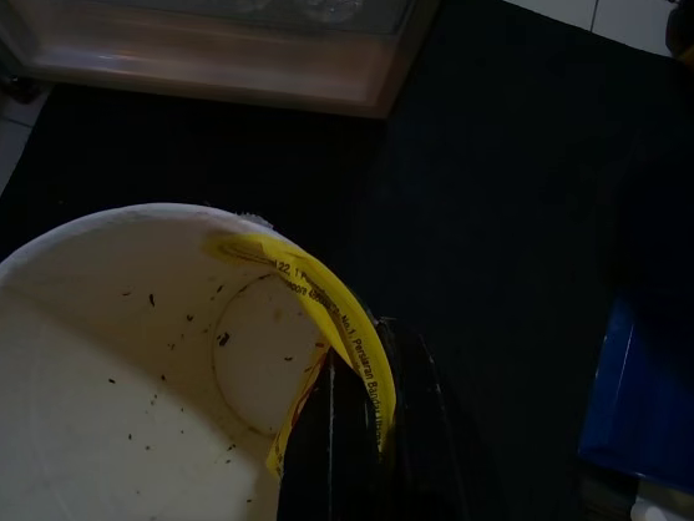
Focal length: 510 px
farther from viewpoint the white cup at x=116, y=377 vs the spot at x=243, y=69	The spot at x=243, y=69.
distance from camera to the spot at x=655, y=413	73.3 cm.
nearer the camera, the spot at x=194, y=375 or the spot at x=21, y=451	The spot at x=21, y=451.
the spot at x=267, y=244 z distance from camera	7.6 cm.
